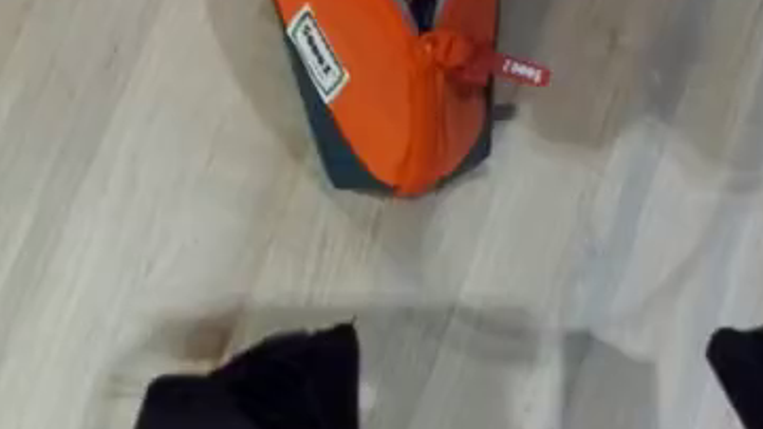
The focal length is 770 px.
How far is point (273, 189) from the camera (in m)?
0.36
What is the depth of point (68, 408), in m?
0.35
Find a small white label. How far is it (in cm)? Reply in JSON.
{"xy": [322, 66], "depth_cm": 32.6}
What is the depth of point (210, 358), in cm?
35.2
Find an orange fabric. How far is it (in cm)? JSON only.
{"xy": [406, 110], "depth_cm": 29.7}
